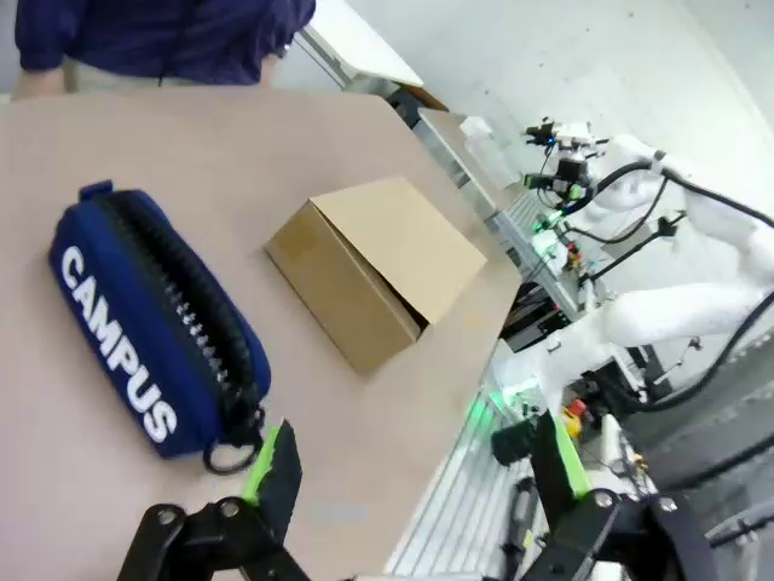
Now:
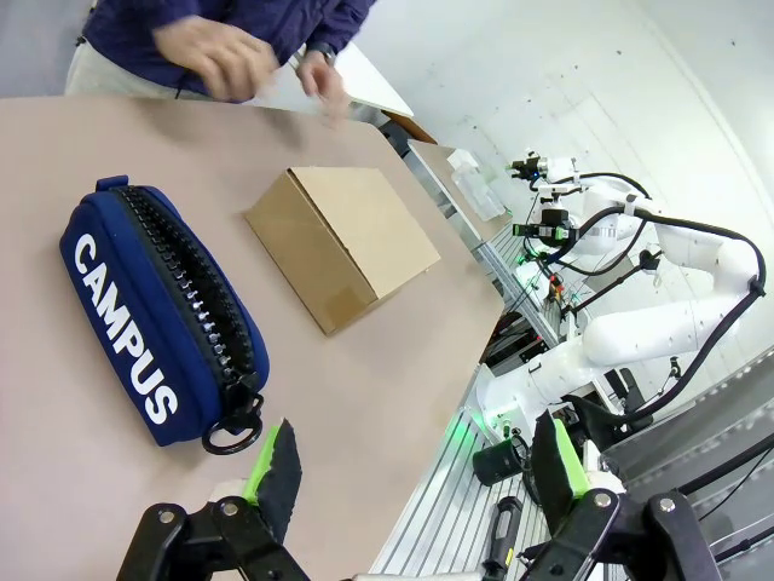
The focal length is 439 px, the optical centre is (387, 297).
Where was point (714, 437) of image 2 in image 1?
[732, 406]
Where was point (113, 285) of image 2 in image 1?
[102, 299]
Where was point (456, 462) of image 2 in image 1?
[474, 442]
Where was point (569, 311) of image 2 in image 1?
[587, 279]
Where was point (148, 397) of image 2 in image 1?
[146, 413]
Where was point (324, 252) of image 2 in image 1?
[328, 242]
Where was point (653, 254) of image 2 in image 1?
[671, 221]
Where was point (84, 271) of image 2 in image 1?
[72, 286]
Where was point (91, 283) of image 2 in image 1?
[80, 298]
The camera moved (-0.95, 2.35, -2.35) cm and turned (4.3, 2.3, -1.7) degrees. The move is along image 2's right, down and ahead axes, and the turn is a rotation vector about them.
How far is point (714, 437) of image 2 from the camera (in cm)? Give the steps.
Same point in image 1: (732, 406)
Lens distortion: too large to triangulate
Depth by eye ≈ 268.5 cm
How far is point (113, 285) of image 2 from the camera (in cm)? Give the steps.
Same point in image 1: (102, 299)
Lens distortion: too large to triangulate
Depth by eye ≈ 27.5 cm
